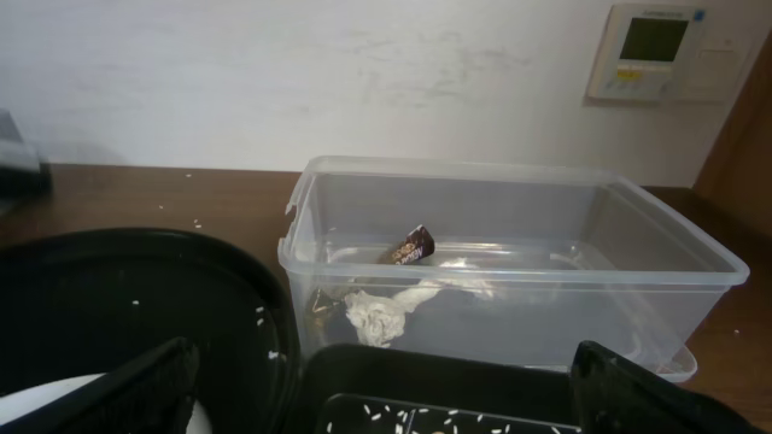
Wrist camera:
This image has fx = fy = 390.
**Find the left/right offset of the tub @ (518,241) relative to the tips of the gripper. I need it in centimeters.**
15.6 to the right

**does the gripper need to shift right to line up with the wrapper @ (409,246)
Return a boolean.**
true

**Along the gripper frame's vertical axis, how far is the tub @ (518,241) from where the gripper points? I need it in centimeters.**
14.6 down

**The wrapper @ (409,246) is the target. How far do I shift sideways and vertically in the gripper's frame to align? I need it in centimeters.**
2.5 to the right, 12.1 down

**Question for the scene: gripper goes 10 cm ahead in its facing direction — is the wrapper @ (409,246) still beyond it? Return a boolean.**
true

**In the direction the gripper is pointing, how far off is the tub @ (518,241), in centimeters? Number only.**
33.2

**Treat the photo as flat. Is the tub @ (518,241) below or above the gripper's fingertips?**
above

